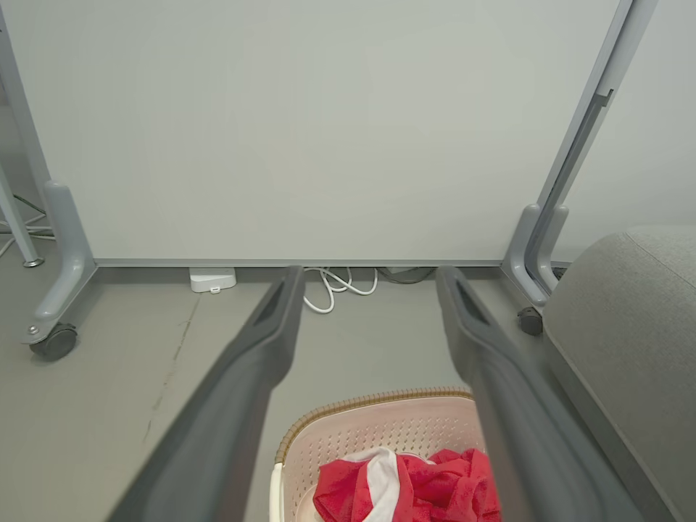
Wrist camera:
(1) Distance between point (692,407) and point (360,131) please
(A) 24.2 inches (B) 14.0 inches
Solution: (A)
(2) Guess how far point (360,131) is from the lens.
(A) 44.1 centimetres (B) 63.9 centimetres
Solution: (B)
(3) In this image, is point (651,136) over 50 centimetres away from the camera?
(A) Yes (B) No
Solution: (A)
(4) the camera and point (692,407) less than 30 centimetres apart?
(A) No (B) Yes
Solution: (A)
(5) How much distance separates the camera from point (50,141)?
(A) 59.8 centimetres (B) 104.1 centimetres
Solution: (A)
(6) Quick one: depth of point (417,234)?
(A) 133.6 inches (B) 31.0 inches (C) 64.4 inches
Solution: (B)
